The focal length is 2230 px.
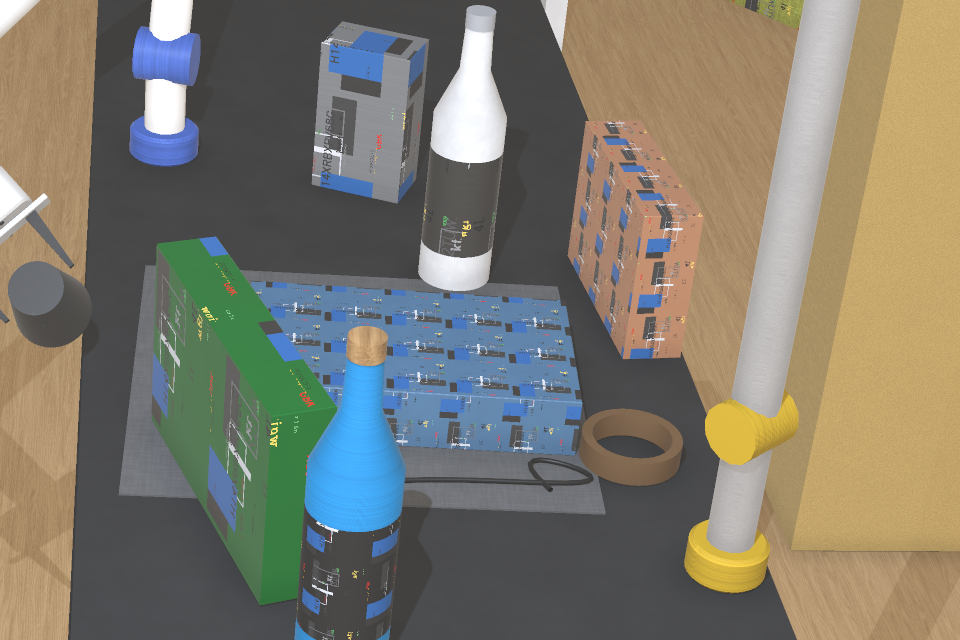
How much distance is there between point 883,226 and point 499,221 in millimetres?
900

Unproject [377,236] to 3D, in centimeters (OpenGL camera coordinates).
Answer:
(-11.2, 9.2, -244.5)

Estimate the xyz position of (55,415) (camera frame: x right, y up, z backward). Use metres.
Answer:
(-0.689, -0.155, -3.619)

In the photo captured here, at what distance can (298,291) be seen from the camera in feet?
7.202

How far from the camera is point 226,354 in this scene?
184.3 cm

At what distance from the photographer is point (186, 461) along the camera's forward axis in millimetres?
1991

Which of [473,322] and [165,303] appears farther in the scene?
[473,322]

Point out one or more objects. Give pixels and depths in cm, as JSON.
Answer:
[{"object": "box", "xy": [235, 410], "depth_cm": 184.1}, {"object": "cup", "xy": [48, 304], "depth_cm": 203.9}]

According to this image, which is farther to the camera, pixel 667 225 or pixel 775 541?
pixel 775 541

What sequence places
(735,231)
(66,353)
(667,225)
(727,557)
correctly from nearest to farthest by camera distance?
(727,557)
(667,225)
(66,353)
(735,231)

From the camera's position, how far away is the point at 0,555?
10.761ft

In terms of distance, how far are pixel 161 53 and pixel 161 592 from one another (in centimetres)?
82.1

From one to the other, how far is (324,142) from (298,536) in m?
0.776

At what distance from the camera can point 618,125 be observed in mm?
2366

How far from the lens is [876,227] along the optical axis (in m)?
3.210

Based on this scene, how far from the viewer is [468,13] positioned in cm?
222.9

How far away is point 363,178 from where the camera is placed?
2.515 m

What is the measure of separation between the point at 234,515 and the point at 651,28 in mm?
3617
